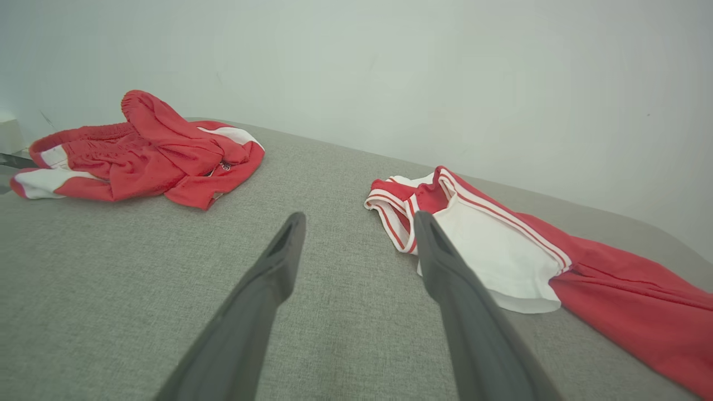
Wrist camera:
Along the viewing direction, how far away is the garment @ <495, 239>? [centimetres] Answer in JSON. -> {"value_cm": 26}
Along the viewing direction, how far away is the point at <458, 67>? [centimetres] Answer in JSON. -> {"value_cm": 56}
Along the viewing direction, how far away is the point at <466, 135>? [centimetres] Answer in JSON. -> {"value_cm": 64}
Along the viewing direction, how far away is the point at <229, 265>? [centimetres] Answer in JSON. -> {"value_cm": 22}
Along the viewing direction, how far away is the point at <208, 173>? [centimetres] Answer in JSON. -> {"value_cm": 28}
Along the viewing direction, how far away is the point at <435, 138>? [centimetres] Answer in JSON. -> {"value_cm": 64}
